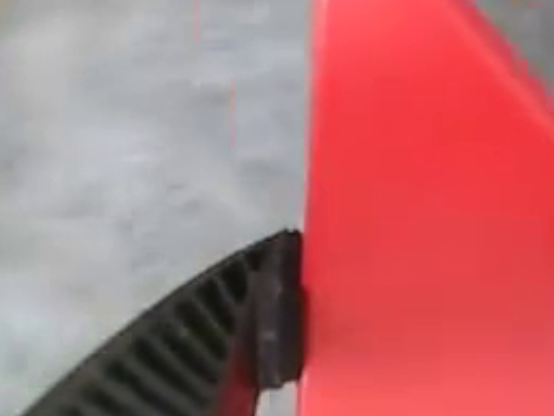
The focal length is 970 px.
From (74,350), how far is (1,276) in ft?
0.056

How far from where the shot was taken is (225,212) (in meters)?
0.151

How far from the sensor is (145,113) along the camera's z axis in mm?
144

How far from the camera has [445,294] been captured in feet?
0.382

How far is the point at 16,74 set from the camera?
0.144m

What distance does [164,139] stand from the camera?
0.479 feet

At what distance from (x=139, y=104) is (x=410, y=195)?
51 millimetres

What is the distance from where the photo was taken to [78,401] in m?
0.100

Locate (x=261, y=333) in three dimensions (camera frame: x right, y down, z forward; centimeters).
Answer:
(-0.2, 1.5, 11.7)

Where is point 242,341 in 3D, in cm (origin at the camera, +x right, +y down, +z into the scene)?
(-0.4, 1.5, 11.2)

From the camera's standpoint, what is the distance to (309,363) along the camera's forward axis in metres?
0.127

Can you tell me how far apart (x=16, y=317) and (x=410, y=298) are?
0.245 ft

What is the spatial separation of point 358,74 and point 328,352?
39mm

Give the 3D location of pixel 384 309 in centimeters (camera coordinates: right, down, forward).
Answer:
(1.3, 1.2, 11.9)

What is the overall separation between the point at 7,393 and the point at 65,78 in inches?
2.32

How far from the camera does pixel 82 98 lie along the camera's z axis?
0.473ft

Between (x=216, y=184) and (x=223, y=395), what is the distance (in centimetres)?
5.1

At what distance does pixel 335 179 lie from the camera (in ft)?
0.362
